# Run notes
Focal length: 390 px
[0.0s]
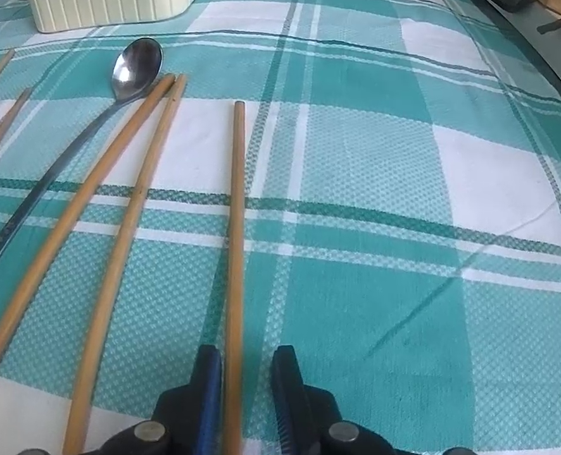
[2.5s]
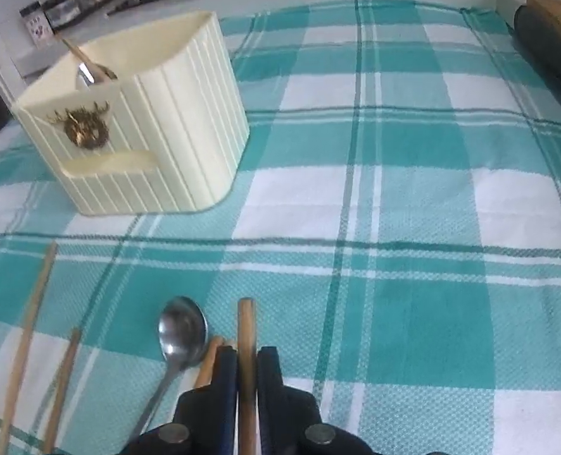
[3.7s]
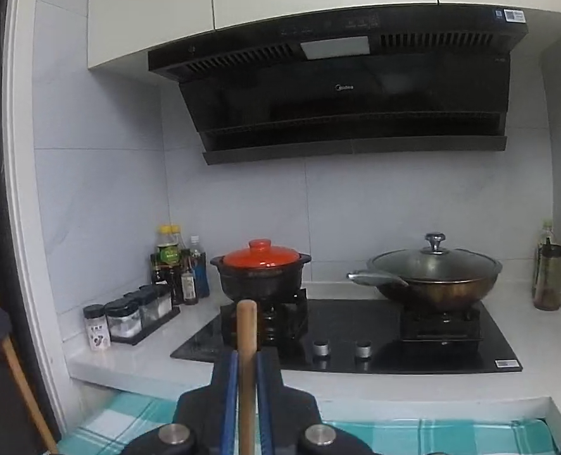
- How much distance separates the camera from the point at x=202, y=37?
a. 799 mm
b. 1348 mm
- a
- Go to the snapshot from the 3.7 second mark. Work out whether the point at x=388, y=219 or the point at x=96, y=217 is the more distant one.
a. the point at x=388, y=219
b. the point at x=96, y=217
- a
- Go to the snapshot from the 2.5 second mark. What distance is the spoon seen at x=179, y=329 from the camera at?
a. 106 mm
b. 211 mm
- b
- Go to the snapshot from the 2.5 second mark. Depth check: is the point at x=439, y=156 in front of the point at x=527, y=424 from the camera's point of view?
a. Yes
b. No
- b
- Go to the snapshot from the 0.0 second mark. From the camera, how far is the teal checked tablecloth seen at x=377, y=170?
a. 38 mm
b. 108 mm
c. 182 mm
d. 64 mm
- c
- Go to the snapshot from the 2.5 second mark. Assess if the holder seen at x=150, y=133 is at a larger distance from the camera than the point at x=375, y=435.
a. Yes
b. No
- a
